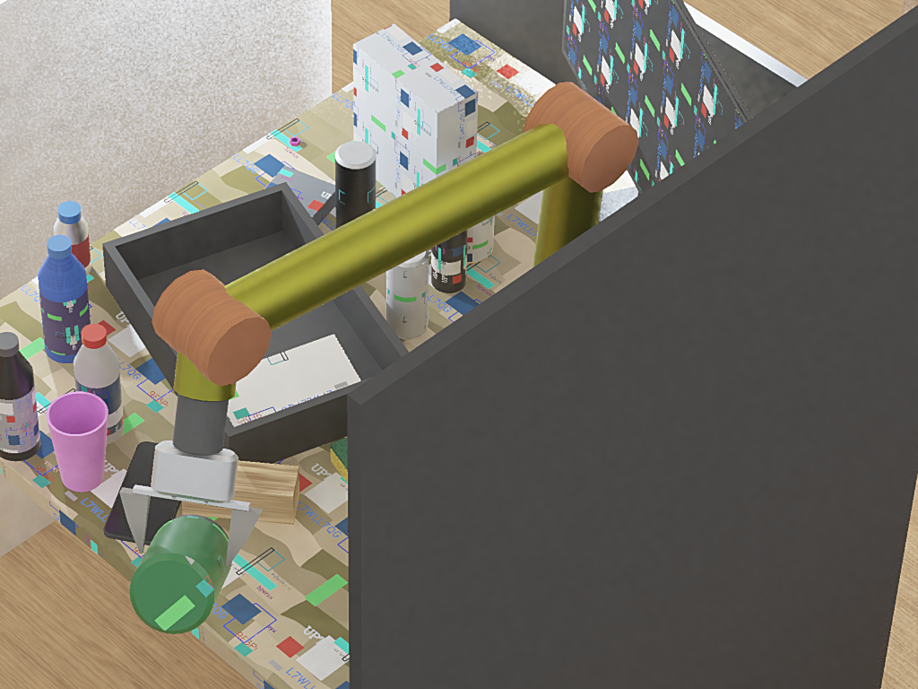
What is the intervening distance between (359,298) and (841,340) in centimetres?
60.7

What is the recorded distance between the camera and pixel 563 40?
446.2cm

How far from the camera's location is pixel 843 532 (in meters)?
4.381

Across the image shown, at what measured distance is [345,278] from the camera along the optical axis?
11.432ft

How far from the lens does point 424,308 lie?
13.776ft

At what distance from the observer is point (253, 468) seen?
399.5 cm

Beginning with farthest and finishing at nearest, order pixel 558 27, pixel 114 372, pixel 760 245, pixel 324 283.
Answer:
pixel 558 27 > pixel 114 372 > pixel 760 245 > pixel 324 283

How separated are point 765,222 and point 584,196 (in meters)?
0.249

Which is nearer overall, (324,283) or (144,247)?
(324,283)

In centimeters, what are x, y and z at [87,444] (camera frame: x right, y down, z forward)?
(-44.4, 11.9, 396.3)

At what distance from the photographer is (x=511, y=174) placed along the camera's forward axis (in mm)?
3541

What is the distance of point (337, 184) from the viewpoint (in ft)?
14.103

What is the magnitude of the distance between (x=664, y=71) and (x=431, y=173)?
15.31 inches

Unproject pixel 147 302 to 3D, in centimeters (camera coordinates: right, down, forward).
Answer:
(-39.1, -5.2, 415.9)

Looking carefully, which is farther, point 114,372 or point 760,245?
point 114,372

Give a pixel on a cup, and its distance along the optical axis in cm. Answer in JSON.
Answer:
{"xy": [79, 439], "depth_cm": 395.1}

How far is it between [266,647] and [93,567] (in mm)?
1240

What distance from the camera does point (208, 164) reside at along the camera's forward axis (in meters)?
4.926

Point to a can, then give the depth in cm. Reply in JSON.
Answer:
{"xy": [354, 181], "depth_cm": 427.7}
